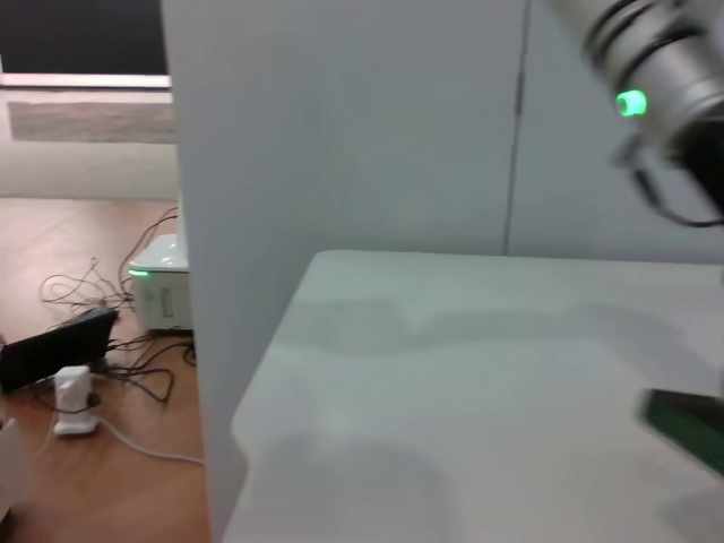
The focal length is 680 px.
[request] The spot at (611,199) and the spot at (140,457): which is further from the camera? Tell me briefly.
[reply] I think the spot at (140,457).
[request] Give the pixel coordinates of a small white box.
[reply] (157,289)
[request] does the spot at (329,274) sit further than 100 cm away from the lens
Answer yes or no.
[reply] No.
